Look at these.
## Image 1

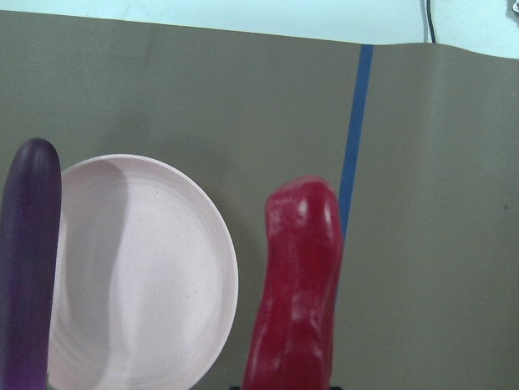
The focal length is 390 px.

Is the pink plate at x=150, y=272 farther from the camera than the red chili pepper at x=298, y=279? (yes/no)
yes
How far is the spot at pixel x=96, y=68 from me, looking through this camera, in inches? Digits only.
14.2
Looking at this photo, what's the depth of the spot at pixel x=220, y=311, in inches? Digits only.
12.1
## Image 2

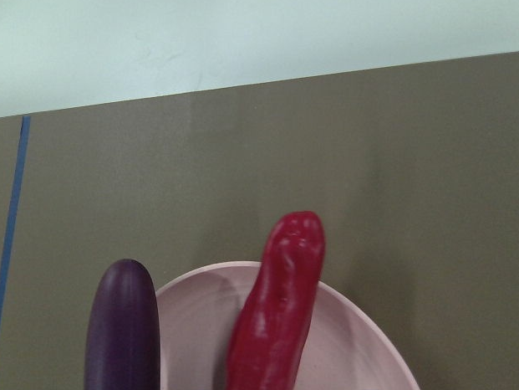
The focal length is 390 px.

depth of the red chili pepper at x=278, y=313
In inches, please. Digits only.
8.1
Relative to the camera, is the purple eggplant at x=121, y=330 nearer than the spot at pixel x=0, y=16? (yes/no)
yes
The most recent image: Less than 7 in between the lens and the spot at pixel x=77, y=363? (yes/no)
no
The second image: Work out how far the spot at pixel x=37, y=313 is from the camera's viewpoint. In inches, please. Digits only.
12.4
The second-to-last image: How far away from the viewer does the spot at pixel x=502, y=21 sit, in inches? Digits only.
16.1
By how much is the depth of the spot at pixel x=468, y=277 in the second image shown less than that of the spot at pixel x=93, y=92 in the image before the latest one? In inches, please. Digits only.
5.7
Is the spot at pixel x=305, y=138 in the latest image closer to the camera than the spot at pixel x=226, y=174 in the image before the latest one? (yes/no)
yes
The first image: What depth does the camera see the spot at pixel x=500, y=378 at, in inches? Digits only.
11.2
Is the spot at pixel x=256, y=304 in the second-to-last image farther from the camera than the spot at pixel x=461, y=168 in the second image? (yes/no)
yes
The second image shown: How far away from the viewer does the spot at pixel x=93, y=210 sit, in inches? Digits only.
12.3
